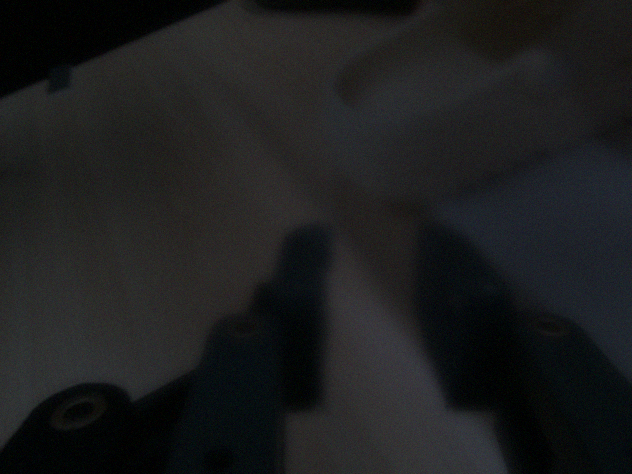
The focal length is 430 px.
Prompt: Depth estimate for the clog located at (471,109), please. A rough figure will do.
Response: 19 cm.

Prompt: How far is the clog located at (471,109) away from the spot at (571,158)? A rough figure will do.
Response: 8 cm.

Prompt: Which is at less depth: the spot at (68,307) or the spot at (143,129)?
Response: The spot at (68,307).

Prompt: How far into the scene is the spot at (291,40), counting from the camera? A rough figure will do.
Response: 38 cm.

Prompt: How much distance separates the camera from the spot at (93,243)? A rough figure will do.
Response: 27 cm.

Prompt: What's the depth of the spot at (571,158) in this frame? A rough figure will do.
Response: 23 cm.

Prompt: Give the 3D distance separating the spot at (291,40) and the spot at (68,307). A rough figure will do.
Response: 27 cm.

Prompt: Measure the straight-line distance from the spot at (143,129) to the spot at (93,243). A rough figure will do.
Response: 11 cm.

